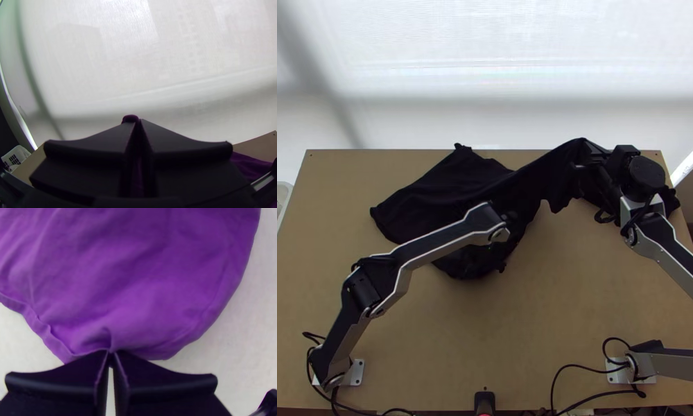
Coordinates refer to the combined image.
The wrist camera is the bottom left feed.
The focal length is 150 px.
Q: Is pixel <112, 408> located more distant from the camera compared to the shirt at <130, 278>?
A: yes
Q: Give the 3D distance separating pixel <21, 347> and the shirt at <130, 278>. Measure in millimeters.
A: 167 mm
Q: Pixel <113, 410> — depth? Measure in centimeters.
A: 17.2 cm
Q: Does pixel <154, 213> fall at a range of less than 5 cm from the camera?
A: no
